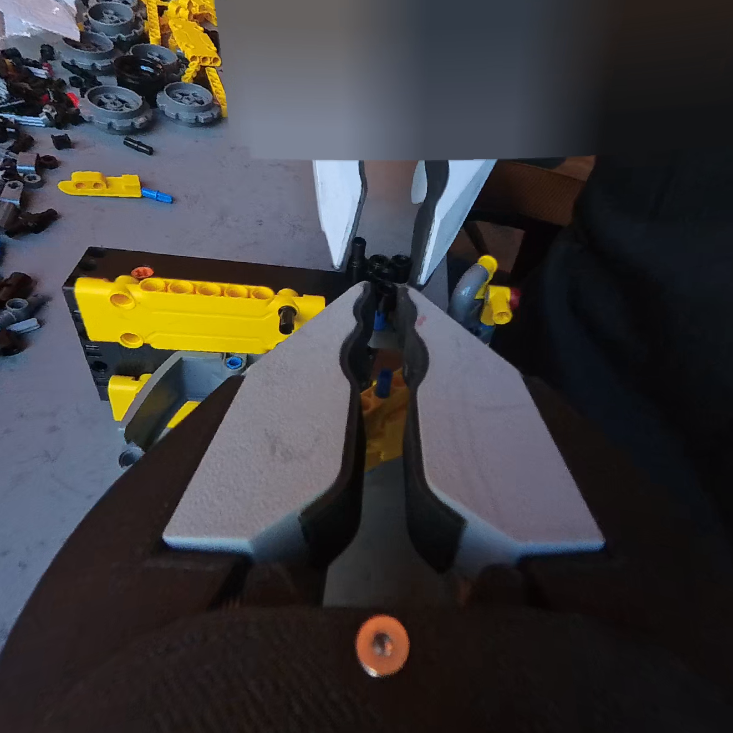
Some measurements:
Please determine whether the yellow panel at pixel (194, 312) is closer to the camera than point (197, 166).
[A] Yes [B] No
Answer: A
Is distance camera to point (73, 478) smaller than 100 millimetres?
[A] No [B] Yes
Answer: A
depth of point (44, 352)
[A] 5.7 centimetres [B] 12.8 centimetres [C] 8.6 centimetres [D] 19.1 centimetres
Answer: D
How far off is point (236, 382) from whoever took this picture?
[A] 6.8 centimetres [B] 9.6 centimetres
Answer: B
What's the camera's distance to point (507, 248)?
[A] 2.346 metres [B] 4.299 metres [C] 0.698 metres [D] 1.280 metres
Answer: D
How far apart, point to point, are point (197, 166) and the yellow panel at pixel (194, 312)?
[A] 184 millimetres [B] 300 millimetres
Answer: A
